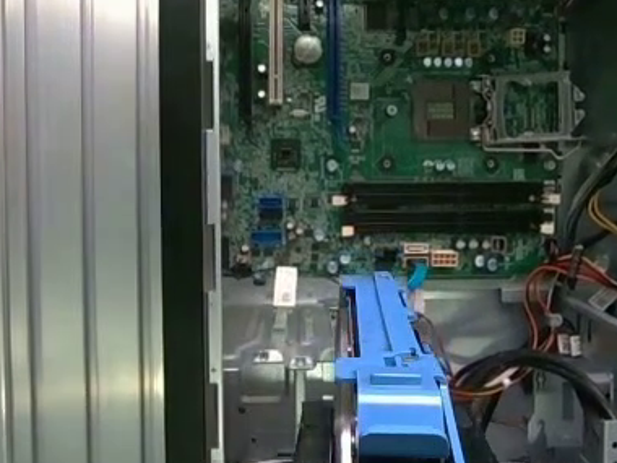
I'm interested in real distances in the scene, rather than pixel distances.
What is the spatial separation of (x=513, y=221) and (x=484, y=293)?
0.059 m

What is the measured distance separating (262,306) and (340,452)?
335 mm

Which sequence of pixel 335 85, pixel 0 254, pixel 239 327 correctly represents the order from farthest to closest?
1. pixel 0 254
2. pixel 335 85
3. pixel 239 327

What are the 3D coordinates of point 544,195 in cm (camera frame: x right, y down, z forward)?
(16.7, -2.5, 44.4)

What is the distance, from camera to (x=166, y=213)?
301 millimetres

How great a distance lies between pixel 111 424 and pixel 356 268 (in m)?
0.216

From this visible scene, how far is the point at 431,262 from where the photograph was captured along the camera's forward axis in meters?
0.457

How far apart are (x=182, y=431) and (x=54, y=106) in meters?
0.268

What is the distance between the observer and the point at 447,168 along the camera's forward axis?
452 millimetres

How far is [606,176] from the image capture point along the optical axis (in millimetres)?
440

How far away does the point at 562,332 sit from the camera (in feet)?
1.444

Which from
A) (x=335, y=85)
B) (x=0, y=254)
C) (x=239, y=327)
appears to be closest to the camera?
(x=239, y=327)

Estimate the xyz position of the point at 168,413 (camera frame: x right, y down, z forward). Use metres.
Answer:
(-0.065, 0.085, 0.310)

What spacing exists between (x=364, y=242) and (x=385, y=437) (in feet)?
1.110

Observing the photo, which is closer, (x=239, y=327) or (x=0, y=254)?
(x=239, y=327)

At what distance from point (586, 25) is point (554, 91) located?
0.052 metres

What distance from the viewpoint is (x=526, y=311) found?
0.455 m

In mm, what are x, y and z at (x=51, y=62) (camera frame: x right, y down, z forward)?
(-184, -121, 461)

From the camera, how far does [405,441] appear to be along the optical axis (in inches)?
4.63

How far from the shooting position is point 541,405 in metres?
0.432

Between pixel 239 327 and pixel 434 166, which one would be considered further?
pixel 434 166

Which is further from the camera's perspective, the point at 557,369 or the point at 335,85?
the point at 335,85

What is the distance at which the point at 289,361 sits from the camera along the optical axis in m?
0.325
